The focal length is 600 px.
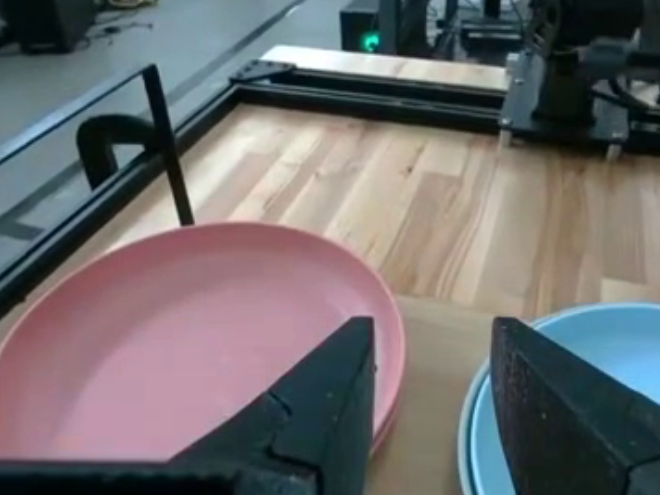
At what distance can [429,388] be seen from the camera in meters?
0.320

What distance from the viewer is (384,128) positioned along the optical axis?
654 mm

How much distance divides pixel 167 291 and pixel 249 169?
0.850 feet

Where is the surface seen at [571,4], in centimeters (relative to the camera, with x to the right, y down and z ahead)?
(21.3, -21.4, 50.7)

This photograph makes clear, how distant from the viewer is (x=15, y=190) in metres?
2.311

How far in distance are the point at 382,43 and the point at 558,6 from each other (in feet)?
4.764

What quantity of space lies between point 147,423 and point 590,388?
258mm

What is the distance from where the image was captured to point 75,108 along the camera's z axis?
297mm

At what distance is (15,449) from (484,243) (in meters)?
0.351

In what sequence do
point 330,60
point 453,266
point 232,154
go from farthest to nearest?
1. point 330,60
2. point 232,154
3. point 453,266

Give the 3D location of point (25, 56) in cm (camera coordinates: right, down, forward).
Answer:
(-164.1, -103.5, 338.4)

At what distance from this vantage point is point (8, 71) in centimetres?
322.3

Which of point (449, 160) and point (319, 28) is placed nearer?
point (449, 160)

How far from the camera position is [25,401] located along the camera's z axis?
287 mm

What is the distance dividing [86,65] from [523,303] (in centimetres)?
328.2

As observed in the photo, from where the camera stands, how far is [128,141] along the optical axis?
0.604 m

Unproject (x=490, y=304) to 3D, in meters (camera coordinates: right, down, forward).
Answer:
(0.117, 0.042, 0.429)

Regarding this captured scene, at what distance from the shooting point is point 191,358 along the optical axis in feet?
1.085

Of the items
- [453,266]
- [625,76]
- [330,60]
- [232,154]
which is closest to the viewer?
[625,76]

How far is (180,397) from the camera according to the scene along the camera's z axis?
309 mm

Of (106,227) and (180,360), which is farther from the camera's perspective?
(106,227)

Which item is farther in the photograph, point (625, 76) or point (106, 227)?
point (106, 227)

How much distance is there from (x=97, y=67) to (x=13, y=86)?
0.395 meters
